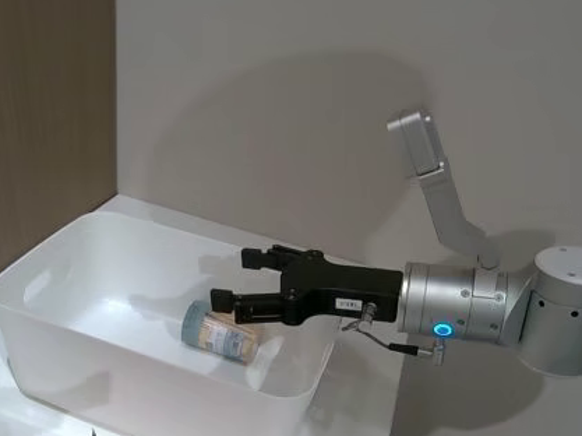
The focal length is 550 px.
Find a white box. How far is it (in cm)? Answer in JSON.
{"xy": [92, 303], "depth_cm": 64.6}
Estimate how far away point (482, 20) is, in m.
0.593
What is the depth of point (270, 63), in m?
0.695
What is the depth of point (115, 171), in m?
0.868
